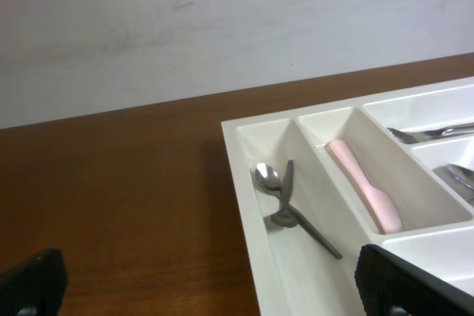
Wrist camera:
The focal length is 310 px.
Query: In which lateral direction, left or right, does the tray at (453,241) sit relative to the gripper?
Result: right
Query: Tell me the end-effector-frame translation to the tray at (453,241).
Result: 17.5 cm right, 8.2 cm down, 10.0 cm forward
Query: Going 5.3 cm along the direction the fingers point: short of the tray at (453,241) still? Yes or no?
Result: Yes
